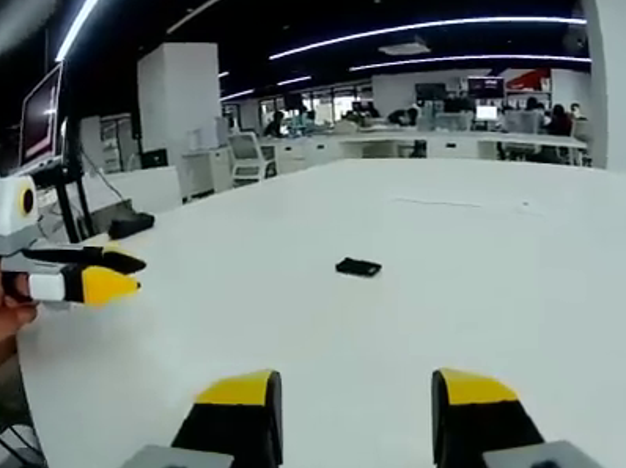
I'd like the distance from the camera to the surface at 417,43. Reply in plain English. Measured from the camera, the surface at 417,43 is 460 cm away.
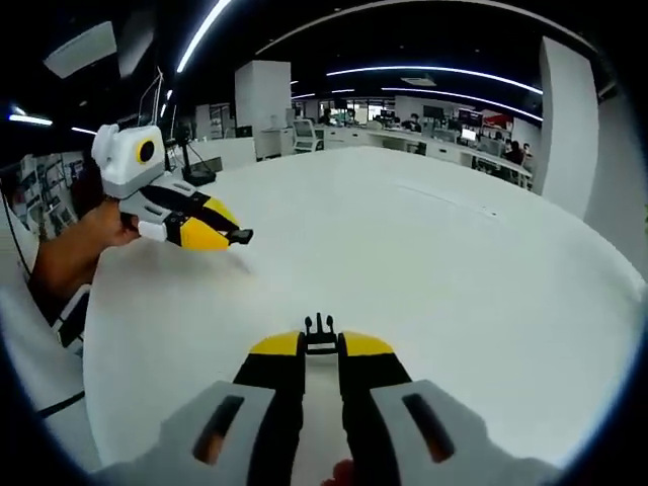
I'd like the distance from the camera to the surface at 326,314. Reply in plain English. Measured from the camera, the surface at 326,314 is 16 cm away.
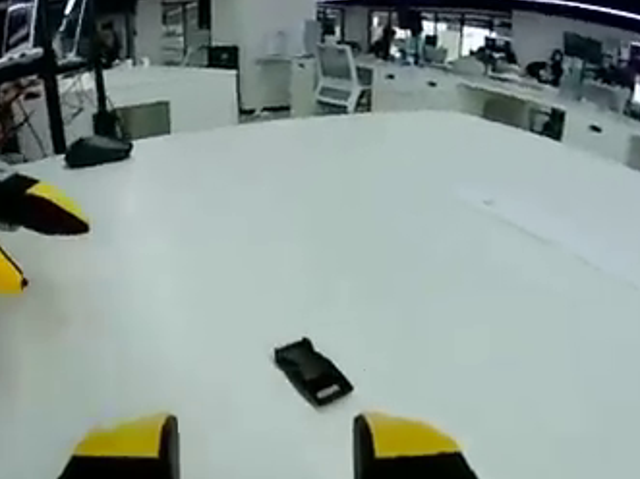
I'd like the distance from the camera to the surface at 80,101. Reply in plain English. Measured from the camera, the surface at 80,101 is 162 cm away.
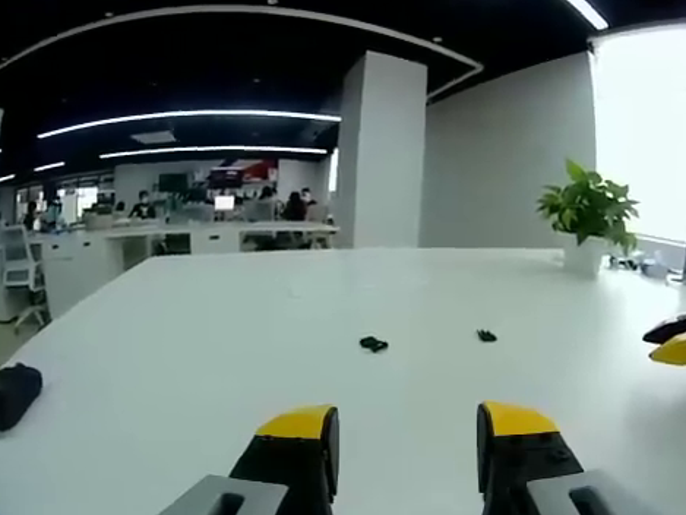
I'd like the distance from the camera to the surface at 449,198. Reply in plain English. Measured from the camera, the surface at 449,198 is 347 cm away.
